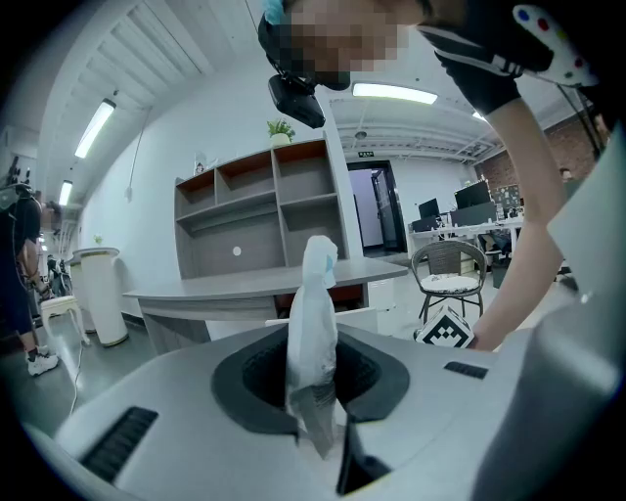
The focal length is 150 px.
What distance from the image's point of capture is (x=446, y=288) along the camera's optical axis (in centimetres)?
71.6

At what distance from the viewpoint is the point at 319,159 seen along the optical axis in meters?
0.734

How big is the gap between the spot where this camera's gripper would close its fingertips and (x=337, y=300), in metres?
0.253

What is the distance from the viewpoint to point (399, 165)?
10.625ft

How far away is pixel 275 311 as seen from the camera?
1.097 ft

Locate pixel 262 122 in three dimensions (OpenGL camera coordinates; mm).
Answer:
(-312, 814, -750)

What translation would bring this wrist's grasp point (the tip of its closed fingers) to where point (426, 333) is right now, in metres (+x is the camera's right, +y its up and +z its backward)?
(0.166, -0.073, -0.060)

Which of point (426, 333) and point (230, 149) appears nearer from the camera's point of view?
point (426, 333)

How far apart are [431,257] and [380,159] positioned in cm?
342.5

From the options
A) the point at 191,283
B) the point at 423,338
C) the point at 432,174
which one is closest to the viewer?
the point at 423,338

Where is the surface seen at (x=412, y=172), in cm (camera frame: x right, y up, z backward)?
(268.3, 203.7, -321.0)

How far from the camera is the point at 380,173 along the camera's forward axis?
3576 mm

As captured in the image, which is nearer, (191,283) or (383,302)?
(191,283)

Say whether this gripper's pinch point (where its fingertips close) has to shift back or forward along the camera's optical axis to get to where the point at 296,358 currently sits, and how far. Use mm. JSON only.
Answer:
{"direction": "back", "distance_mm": 37}

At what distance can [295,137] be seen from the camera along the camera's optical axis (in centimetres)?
74.2

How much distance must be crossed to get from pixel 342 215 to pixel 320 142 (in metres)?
0.384

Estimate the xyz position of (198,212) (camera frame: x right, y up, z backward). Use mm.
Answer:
(-599, 193, -658)

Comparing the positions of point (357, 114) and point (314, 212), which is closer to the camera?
point (314, 212)

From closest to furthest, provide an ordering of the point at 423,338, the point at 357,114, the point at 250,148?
the point at 423,338 < the point at 250,148 < the point at 357,114

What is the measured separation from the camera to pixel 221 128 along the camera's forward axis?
77.0cm

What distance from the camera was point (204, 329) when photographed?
2.571 ft

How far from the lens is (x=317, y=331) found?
0.078 meters

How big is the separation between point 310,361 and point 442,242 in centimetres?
146.2

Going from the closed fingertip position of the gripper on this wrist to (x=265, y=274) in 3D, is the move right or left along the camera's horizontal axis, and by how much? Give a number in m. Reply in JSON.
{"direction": "left", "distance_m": 0.184}

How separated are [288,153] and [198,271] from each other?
2.891ft

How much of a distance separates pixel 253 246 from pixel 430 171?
4.847 m

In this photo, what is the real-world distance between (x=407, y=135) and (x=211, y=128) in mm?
3631
